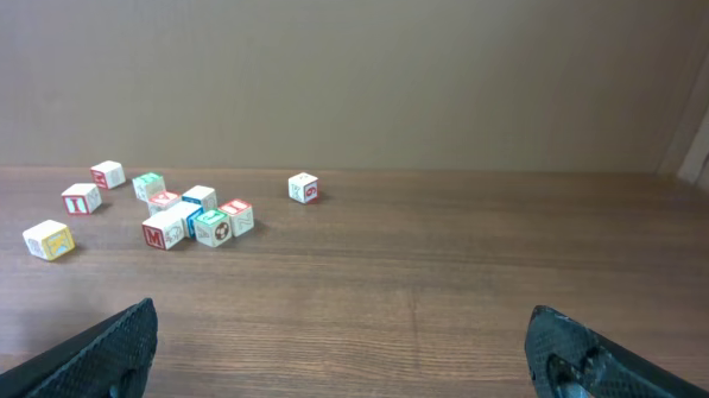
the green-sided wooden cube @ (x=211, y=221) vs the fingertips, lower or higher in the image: higher
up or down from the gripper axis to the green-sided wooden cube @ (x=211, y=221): down
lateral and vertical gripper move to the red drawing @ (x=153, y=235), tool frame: left: 21 cm, then down: 16 cm
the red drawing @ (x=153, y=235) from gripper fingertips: 39 cm
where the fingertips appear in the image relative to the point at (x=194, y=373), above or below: above
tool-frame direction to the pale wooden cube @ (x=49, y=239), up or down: down
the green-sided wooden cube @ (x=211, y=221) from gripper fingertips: 36 cm
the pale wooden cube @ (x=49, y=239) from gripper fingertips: 44 cm
